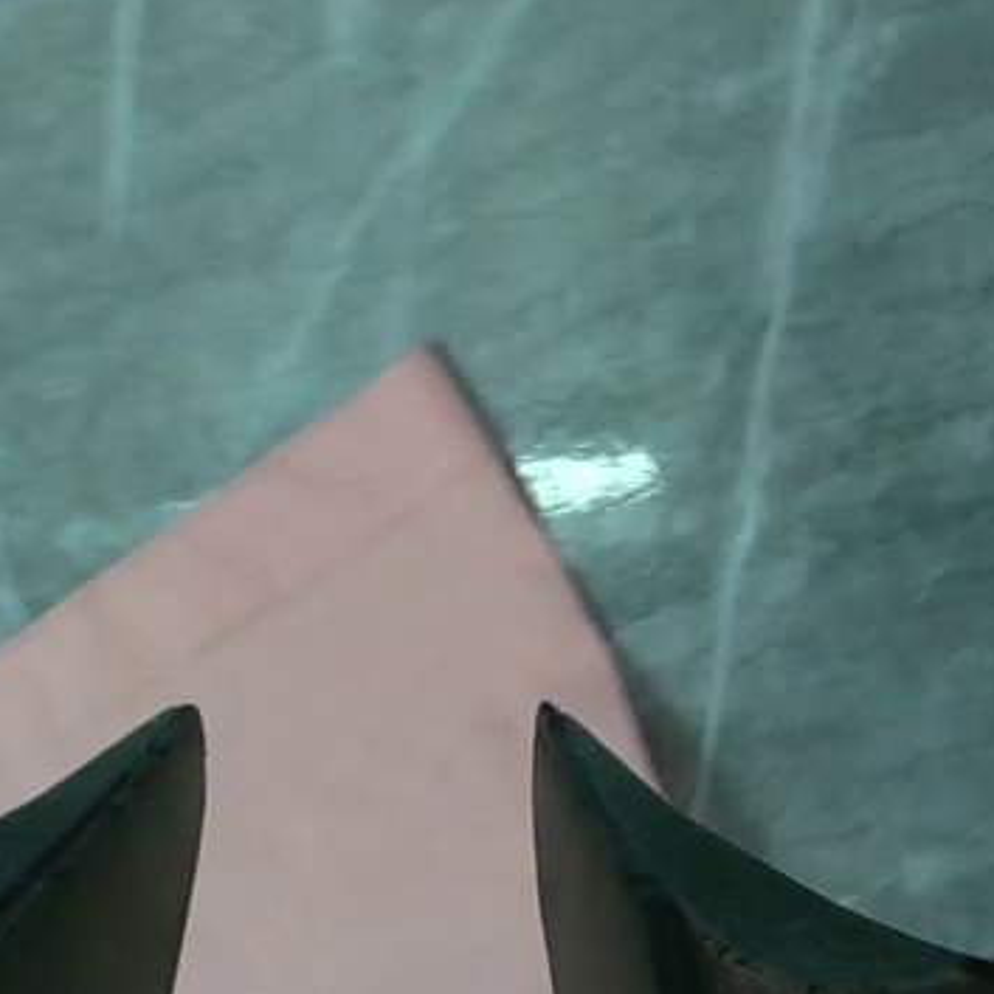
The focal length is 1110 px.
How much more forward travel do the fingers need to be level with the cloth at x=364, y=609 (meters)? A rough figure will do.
0.07
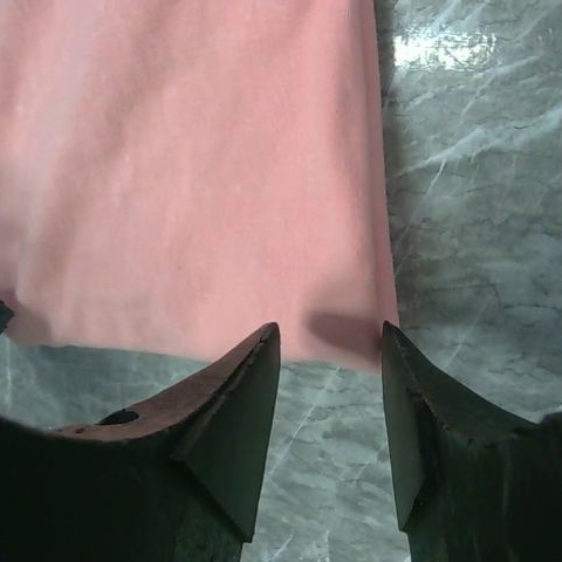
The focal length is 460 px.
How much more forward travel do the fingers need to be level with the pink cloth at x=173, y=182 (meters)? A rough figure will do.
0.06
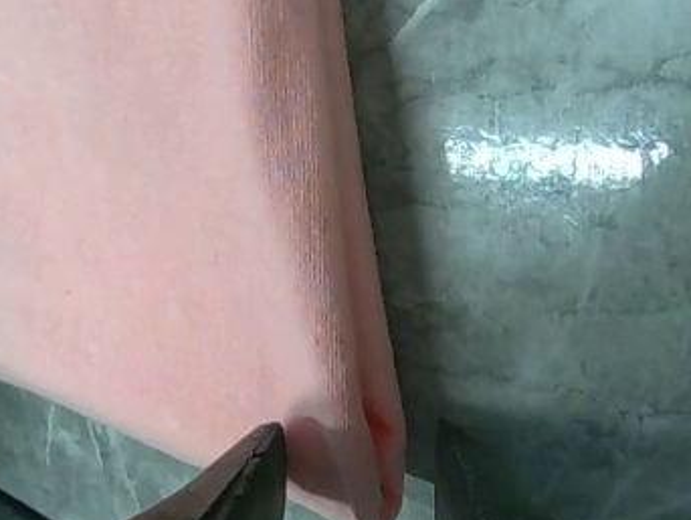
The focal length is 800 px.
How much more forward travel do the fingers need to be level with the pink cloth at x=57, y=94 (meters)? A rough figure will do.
0.06
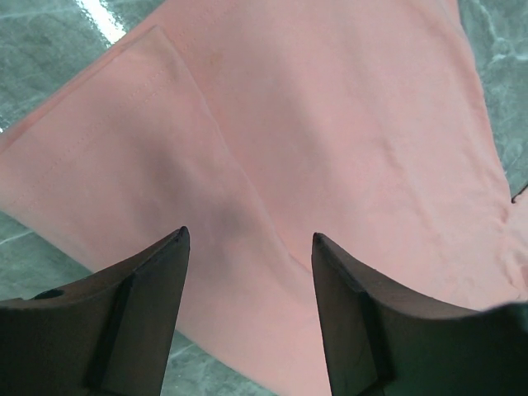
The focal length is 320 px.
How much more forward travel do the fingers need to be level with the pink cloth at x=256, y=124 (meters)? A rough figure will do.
0.10
